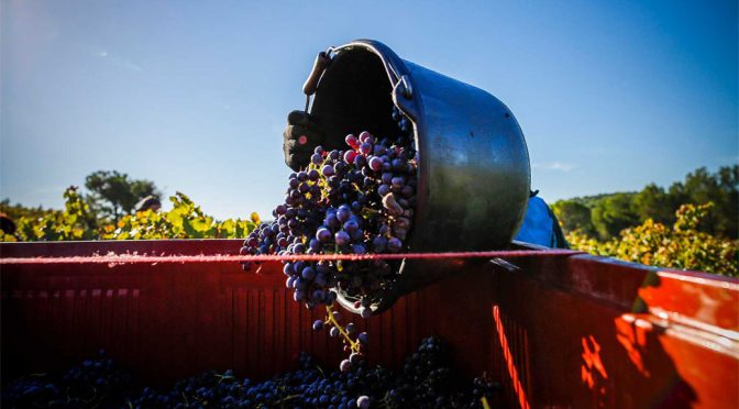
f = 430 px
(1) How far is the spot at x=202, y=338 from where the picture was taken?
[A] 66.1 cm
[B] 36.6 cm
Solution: A
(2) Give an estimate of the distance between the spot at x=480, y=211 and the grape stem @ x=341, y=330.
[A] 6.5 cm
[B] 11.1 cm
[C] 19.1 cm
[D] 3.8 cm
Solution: C
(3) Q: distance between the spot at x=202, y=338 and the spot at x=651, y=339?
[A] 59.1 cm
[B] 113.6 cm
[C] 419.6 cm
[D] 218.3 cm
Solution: A
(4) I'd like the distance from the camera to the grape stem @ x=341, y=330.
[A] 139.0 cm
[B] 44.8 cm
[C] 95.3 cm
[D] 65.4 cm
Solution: B
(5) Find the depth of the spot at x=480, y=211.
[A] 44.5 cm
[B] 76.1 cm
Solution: A
